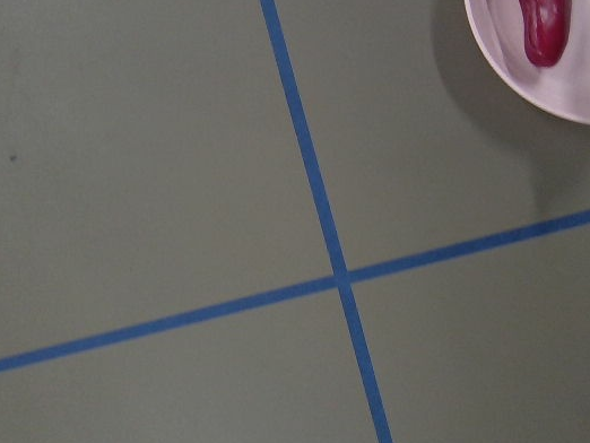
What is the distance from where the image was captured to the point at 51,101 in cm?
41.2

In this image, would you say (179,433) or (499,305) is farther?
(179,433)

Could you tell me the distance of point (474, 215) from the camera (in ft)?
1.257

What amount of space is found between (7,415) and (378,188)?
1.122 ft

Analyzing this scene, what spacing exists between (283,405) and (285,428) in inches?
0.72

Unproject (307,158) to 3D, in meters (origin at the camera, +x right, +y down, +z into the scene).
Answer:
(0.010, -0.047, 0.394)

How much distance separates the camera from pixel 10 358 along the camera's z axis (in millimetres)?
424

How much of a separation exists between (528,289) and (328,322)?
0.494 ft

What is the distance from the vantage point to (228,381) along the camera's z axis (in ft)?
1.337

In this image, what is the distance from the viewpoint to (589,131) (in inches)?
14.64

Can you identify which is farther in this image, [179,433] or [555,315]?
[179,433]

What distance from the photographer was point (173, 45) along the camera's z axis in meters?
0.401

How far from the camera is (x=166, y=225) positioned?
40.7 cm

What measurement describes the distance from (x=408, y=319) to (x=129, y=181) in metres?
0.237

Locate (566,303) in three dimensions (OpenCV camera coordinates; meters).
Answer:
(0.201, 0.061, 0.379)

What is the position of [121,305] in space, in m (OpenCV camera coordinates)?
(-0.134, 0.065, 0.413)

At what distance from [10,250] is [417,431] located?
1.127ft

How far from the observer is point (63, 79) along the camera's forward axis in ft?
1.348

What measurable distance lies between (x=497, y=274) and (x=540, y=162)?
88mm

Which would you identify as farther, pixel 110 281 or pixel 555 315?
pixel 110 281

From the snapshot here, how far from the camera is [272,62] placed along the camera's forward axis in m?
0.394
